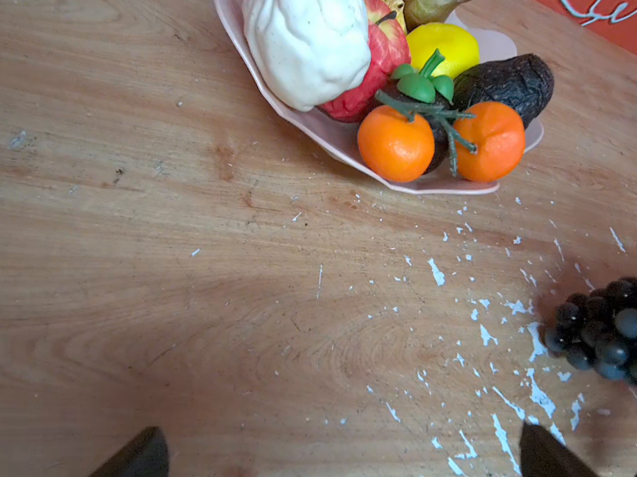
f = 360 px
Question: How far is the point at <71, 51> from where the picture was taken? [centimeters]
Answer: 23.2 cm

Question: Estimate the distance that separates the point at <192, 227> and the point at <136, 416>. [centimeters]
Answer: 9.3 cm

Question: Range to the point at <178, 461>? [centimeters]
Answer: 16.4 cm

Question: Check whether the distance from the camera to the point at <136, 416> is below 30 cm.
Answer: yes

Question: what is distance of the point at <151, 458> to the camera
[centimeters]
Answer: 9.1 cm

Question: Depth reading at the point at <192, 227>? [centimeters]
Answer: 21.1 cm

